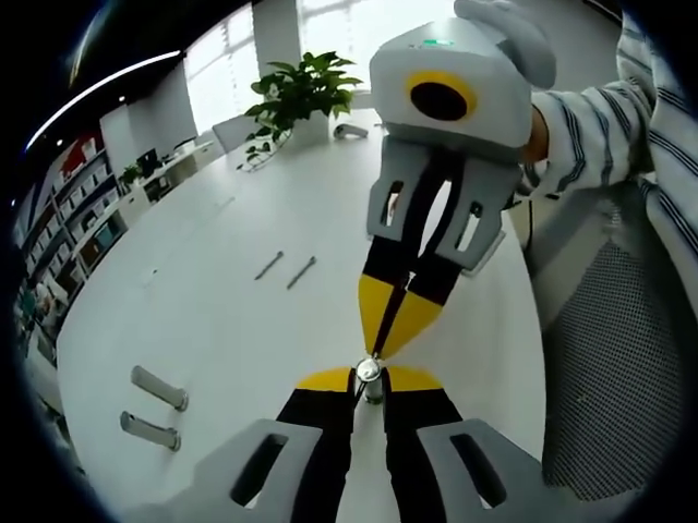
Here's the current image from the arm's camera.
Input: Check: the surface at (184, 301) nearer than 200 mm to camera? (Y/N)
Output: N
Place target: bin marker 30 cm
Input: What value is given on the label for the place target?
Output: 30 cm
Input: Which is at a greater distance from the camera, the potted plant at (300, 94) or the surface at (231, 391)?
Output: My answer is the potted plant at (300, 94).
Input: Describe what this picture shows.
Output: Two grippers with yellow fingertips meet at a small metal part over a white table, with other metal pieces, a leafy plant and an office-like room around them.
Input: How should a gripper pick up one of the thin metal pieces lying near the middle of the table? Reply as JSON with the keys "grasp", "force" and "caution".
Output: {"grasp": "pinch across the shaft with the fingertips", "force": "light but firm", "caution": "keep it from rolling or slipping away"}
Input: What depth does the camera see the surface at (362, 278) at in millimetres?
Output: Depth: 128 mm.
Input: Tell me the distance from the viewpoint to the surface at (311, 106). I need it in millimetres.
Output: Roughly 599 mm from the viewpoint.
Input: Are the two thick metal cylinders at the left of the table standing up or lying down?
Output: They are both lying down on their sides.
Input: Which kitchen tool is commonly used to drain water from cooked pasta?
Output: A colander
